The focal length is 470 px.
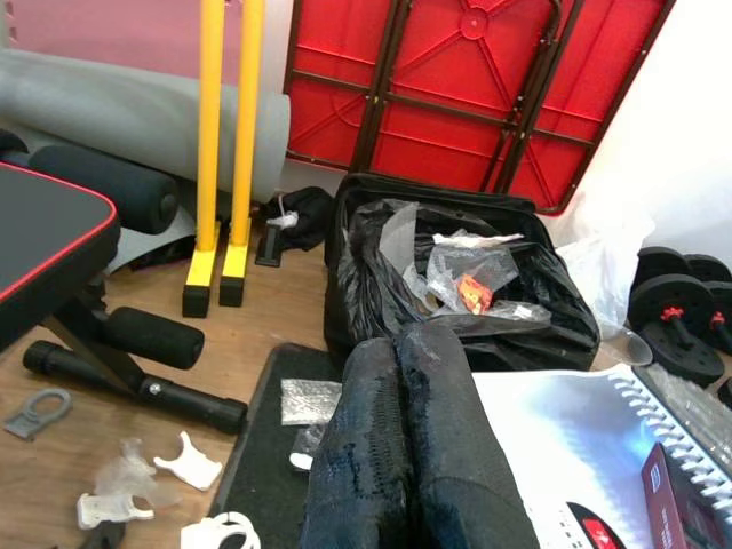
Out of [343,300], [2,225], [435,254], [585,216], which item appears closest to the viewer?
[2,225]

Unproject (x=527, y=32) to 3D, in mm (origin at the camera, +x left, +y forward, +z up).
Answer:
(-371, 1081, 566)

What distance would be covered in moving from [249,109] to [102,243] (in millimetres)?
677

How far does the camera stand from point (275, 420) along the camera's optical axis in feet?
2.608

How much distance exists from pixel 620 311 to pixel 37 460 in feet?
4.108

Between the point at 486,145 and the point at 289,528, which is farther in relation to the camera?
the point at 486,145

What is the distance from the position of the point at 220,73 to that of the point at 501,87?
674 mm

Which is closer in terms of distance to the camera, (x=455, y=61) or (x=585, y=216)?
(x=455, y=61)

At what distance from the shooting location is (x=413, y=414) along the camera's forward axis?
0.227 feet

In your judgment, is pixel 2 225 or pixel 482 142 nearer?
pixel 2 225

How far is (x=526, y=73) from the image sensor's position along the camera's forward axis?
1.130 m

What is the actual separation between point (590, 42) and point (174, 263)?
112.0 centimetres

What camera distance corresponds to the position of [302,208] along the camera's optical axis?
50.64 inches

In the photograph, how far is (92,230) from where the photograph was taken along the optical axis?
0.329m

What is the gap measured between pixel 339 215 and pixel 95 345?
0.488 meters

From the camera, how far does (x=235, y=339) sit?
0.943 metres

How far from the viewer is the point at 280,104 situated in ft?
3.515

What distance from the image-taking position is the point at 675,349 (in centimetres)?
114.6

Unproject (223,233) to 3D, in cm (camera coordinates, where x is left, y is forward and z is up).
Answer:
(36.7, 116.7, 10.1)

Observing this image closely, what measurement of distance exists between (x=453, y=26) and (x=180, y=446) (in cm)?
103.8

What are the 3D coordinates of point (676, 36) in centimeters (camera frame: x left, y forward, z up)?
(-75.8, 114.1, 58.8)

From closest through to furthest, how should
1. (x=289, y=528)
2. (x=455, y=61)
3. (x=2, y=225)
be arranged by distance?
(x=2, y=225) → (x=289, y=528) → (x=455, y=61)

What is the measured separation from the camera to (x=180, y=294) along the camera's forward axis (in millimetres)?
1016
